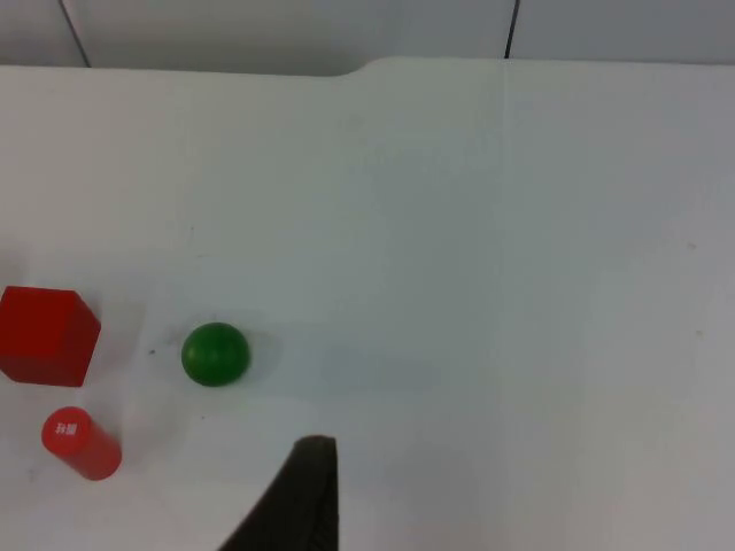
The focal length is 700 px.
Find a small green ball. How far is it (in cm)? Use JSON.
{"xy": [215, 355], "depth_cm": 45.5}
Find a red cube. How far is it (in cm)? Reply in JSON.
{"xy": [46, 335], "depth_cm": 44.7}
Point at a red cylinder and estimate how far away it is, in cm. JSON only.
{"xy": [80, 443], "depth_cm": 40.1}
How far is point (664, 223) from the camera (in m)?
0.551
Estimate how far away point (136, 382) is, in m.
0.483
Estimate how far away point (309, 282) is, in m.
0.525
